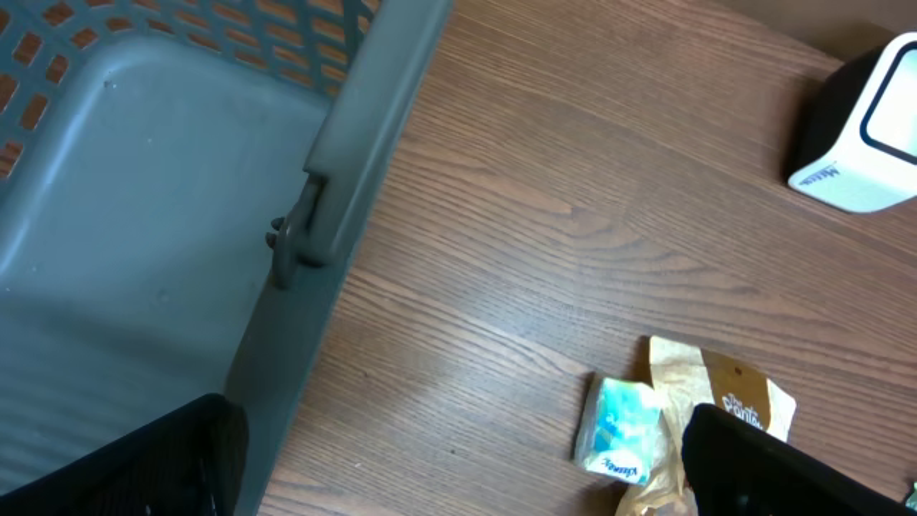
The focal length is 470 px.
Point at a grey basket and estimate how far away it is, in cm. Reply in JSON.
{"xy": [176, 99], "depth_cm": 34.8}
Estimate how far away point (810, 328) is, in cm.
41.6
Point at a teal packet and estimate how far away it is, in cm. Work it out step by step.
Position in the image: (619, 423)
Edge pixels: (607, 475), (632, 383)
Apparent size = √((632 - 607)² + (475 - 383)²) = 95 px
Real size ≈ 7.1 cm
Depth = focal length × real size / apparent size = 470 × 7.1 / 95 = 35.1 cm
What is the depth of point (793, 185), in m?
0.428
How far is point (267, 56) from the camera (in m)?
0.327
